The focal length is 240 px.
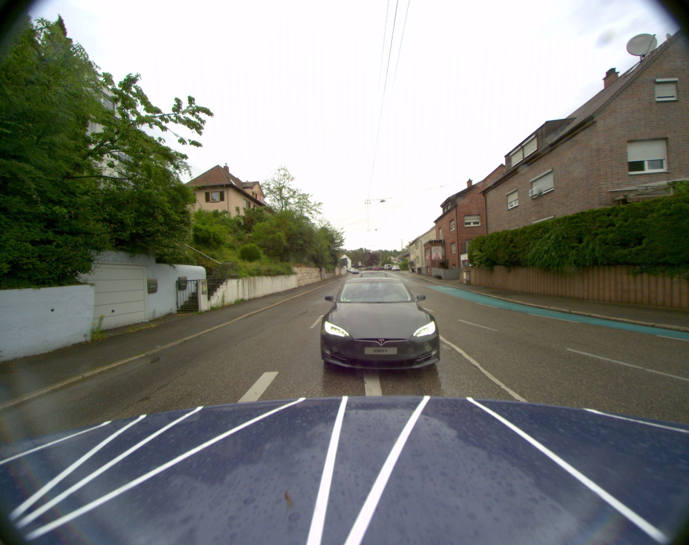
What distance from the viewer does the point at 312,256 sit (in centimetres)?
3502

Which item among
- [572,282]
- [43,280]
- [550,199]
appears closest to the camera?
[43,280]

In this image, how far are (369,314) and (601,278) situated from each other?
12185 mm

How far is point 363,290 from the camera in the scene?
5.30 meters

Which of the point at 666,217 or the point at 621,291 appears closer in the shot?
the point at 666,217

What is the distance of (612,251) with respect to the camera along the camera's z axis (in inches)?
383

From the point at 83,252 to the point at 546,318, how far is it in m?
14.1

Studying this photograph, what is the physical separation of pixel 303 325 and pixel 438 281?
22.2 meters

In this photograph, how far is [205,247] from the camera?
15.4m

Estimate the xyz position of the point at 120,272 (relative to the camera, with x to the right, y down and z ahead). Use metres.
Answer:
(-7.74, -0.11, 8.31)

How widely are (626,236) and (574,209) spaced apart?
4.83m

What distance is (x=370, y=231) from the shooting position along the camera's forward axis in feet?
140

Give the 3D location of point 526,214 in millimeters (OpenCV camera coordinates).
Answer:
(12791, -4256, 17078)

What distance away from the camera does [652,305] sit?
9.11m

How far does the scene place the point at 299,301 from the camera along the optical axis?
49.0 feet

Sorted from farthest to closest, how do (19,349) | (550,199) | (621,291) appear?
(550,199) → (621,291) → (19,349)

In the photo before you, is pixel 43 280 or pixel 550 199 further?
pixel 550 199

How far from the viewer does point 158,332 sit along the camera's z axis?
25.9ft

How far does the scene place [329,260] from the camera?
138 feet

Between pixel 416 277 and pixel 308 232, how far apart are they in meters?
17.4

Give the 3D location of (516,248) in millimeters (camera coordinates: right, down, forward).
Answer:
(10158, -1576, 14427)

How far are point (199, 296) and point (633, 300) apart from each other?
58.3ft
